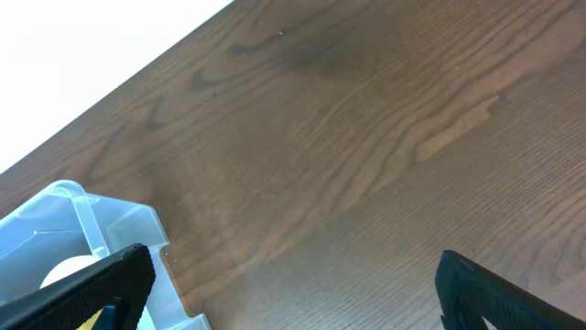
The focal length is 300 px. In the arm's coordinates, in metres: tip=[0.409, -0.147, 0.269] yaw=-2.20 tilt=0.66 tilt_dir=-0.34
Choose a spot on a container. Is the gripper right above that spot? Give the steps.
Container: pixel (70, 224)
Going straight down, the gripper lands at: (340, 236)
Error right in the picture ≈ -0.328 m
Error up in the picture ≈ 0.014 m
Picture right, in the arm's axes = (cos(yaw), sin(yaw)) = (cos(-2.20), sin(-2.20)) = (-0.589, -0.808)
Picture up, in the arm's axes = (-sin(yaw), cos(yaw)) = (0.808, -0.589)
Move = error right × picture right + error up × picture up = -0.328 × (-0.589, -0.808) + 0.014 × (0.808, -0.589) = (0.205, 0.257) m
New position = tip + move = (0.409, -0.147) + (0.205, 0.257) = (0.614, 0.110) m
Length of the move = √(0.205² + 0.257²) = 0.329 m
Lined up (within 0.02 m)? 0.329 ≥ 0.02, so no
